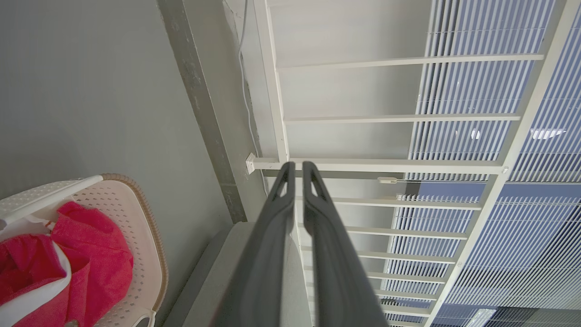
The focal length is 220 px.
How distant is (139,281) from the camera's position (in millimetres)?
414

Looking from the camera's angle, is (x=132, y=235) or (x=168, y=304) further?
(x=168, y=304)

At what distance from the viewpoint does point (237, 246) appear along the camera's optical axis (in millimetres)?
678

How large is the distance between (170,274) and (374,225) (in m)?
0.98

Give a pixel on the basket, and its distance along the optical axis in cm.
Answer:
(145, 218), 39.1 cm

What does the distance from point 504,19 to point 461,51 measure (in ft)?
0.46

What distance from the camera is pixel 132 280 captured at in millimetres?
414

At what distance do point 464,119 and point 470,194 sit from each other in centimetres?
43.0

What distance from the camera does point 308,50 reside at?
0.90 meters

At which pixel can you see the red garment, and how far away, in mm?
[90, 254], 339 mm

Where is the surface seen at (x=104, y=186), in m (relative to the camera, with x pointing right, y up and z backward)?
(-0.298, -0.048, -0.348)

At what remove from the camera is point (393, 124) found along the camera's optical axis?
999 millimetres

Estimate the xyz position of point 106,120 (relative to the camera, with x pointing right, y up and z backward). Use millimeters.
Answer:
(-372, 74, -441)

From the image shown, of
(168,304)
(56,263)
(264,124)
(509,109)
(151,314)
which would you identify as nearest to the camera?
(56,263)

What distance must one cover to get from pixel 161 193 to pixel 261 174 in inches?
22.23

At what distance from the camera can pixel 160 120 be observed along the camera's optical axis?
1.900ft

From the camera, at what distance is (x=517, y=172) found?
0.91 m

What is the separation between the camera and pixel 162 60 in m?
0.58

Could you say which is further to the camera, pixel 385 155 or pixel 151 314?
pixel 385 155
